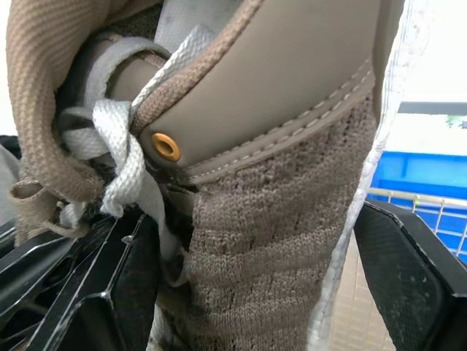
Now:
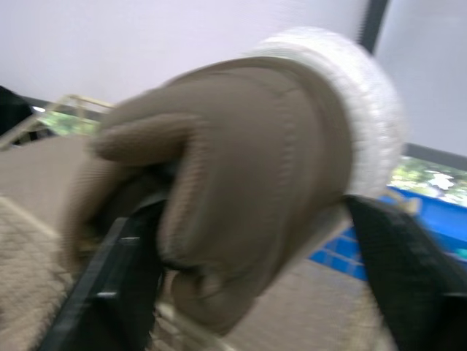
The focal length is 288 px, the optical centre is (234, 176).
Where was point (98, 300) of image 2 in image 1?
on the gripper
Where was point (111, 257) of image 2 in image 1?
on the gripper
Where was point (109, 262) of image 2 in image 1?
on the gripper
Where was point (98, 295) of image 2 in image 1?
on the gripper
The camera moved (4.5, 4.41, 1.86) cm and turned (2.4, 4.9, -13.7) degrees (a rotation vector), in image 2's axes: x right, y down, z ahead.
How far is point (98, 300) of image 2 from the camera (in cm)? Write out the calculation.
Match in image 1: it moves with the camera, so can't triangulate
Depth by eye ≈ 6.0 cm
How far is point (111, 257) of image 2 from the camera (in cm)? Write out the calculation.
Match in image 1: it moves with the camera, so can't triangulate
Depth by eye ≈ 6.7 cm
